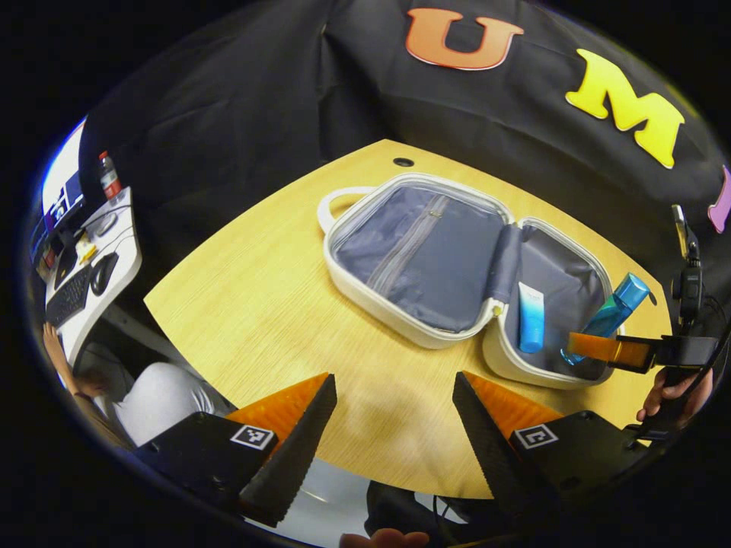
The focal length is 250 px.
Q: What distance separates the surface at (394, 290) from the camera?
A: 24.7 centimeters
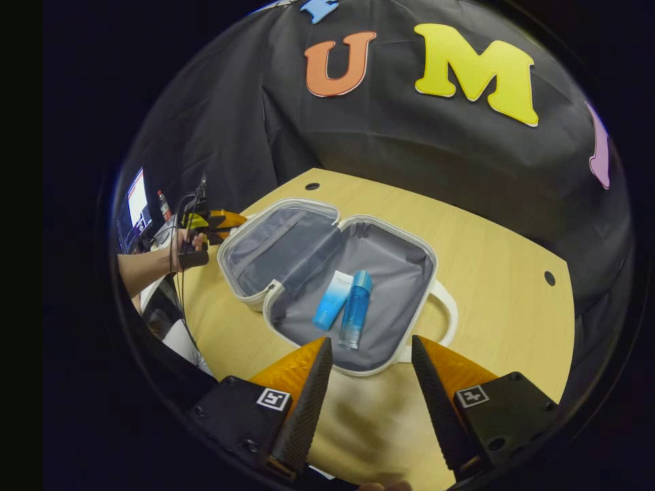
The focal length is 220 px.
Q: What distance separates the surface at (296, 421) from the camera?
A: 6.2 centimeters
